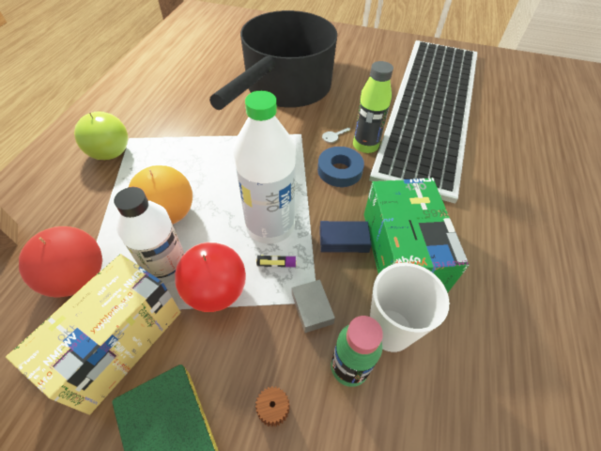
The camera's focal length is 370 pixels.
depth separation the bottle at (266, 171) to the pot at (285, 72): 23.1 centimeters.
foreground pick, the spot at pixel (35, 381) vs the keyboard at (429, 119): The spot at pixel (35, 381).
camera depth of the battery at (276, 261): 46.4 centimeters.
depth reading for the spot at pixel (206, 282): 38.5 centimeters.
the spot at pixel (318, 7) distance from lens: 254.3 centimeters.
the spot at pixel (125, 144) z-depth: 56.9 centimeters.
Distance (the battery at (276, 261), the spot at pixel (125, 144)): 31.3 centimeters.
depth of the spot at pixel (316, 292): 43.4 centimeters.
